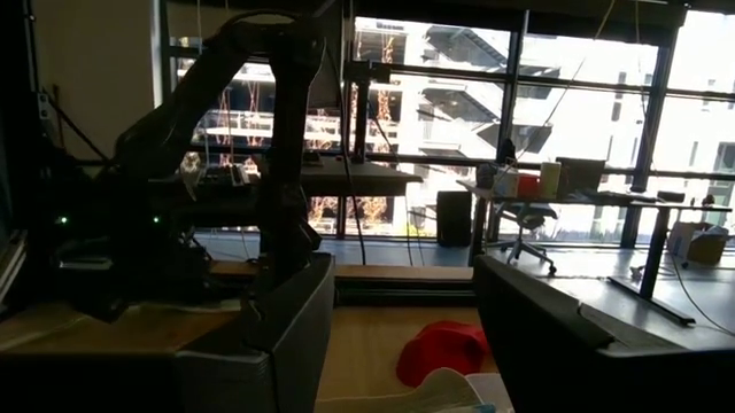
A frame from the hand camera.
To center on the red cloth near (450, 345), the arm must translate right.
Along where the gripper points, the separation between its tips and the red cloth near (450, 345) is 0.263 metres.
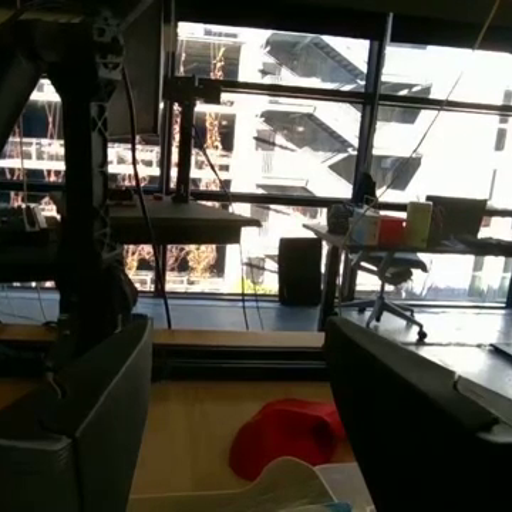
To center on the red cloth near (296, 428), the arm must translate right.
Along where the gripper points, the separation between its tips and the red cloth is 0.264 metres.
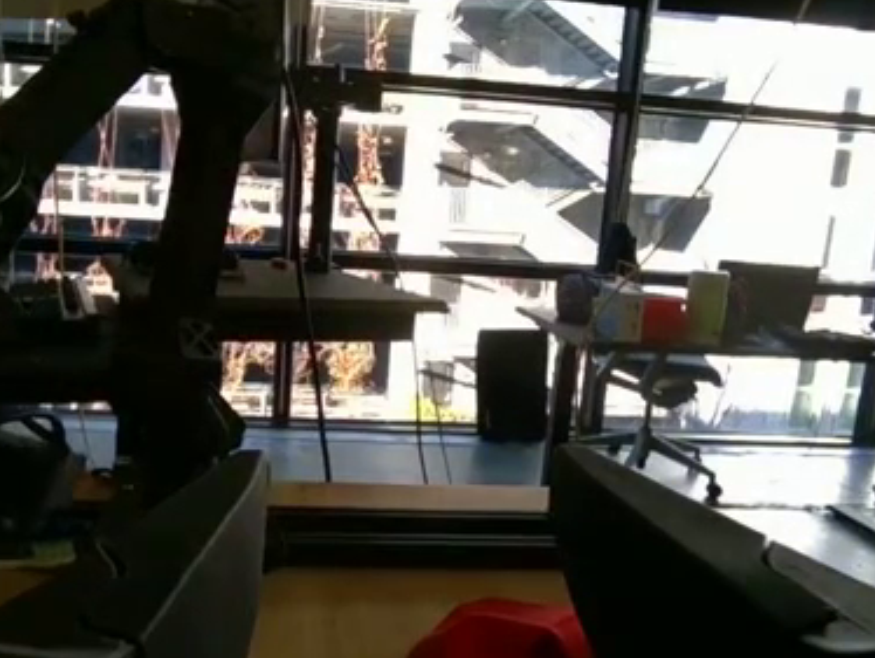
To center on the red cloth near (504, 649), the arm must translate right.
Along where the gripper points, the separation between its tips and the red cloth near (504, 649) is 0.257 metres.
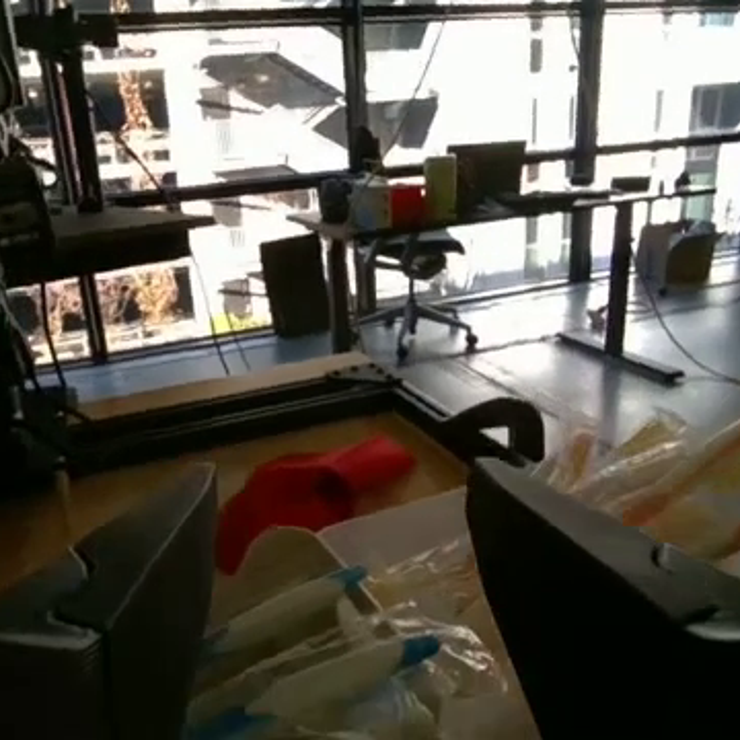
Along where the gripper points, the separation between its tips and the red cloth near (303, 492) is 0.302 metres.
